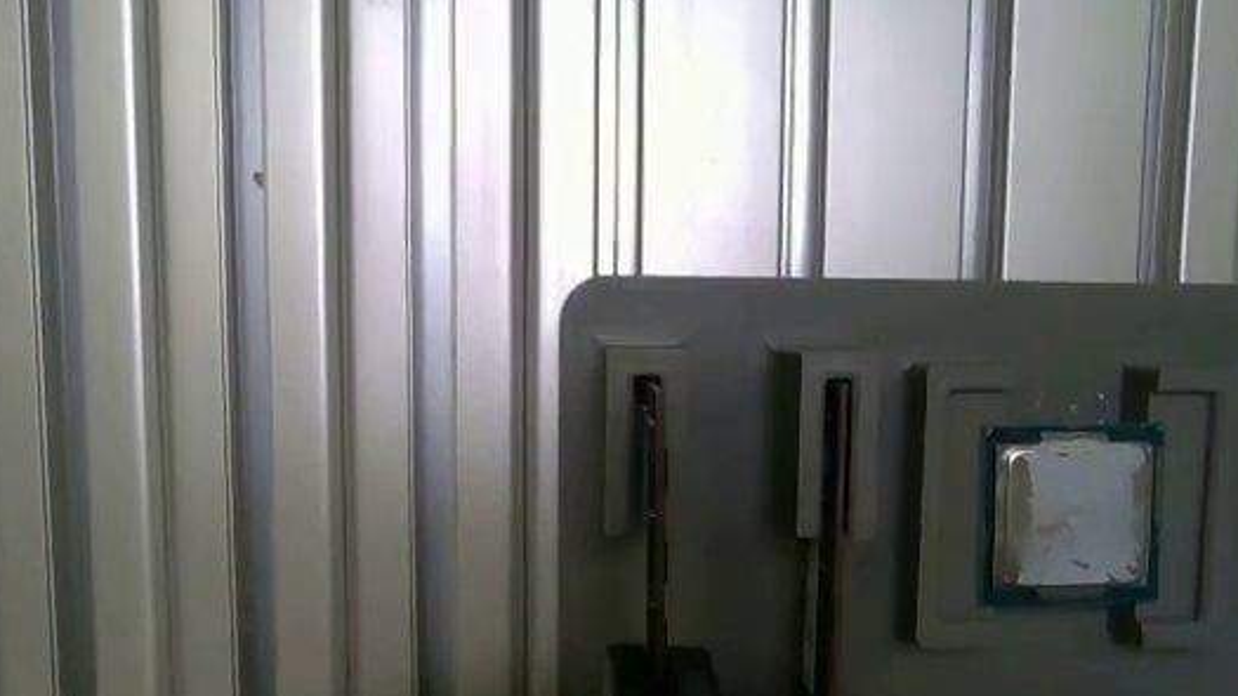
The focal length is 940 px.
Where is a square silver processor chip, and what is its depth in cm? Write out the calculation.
Location: (1071, 491)
Opposite edges: (1074, 435), (1074, 593)
Size in pixels = 593 - 435 = 158 px
Real size ≈ 3.2 cm
Depth = focal length × real size / size in pixels = 940 × 3.2 / 158 = 19.0 cm
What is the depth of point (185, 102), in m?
0.193
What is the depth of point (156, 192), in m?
0.195
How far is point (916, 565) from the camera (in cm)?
18.9
